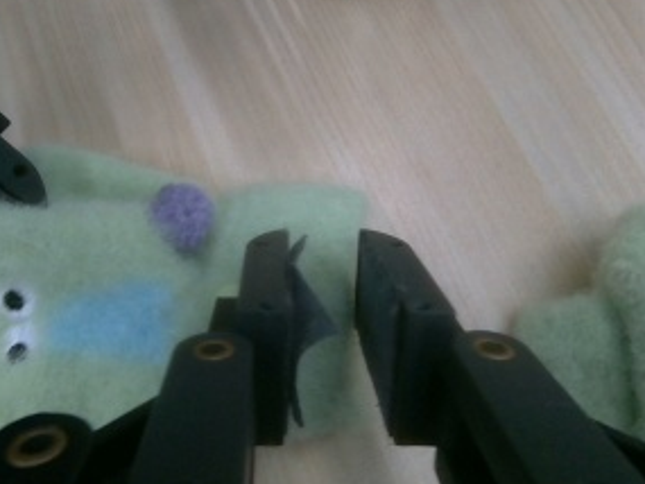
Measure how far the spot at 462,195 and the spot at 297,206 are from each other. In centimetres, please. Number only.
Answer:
5.5
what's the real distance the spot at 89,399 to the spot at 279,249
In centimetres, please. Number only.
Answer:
4.2
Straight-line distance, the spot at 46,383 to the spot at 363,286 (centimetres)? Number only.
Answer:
5.8
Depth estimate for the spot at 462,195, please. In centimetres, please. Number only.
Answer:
13.5
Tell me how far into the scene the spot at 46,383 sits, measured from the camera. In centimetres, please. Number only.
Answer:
8.1
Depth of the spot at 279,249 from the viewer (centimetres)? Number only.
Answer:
8.8
